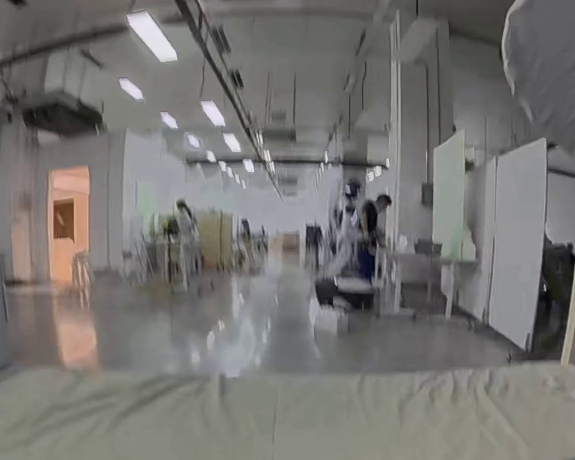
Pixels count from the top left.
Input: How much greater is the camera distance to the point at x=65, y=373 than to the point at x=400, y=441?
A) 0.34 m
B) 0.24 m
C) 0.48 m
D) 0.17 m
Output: A)
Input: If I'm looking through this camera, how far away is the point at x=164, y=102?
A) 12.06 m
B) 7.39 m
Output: B)
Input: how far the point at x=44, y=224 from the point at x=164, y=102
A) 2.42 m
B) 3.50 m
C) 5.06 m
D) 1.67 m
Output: B)
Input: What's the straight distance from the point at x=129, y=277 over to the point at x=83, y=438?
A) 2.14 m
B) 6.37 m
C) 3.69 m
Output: B)
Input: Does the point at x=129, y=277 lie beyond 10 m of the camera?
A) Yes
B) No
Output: B)
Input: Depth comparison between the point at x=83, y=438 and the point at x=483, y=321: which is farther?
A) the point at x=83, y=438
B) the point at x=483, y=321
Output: B)
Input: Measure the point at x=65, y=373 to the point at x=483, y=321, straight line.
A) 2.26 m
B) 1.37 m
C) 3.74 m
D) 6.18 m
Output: C)
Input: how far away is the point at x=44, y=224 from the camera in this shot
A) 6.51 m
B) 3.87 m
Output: A)
